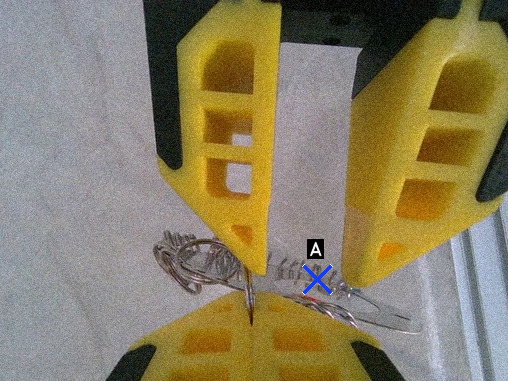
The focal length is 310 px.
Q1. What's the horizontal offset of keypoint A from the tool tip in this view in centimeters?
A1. 6.7 to the right

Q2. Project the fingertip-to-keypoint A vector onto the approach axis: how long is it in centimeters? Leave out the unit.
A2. 16.9

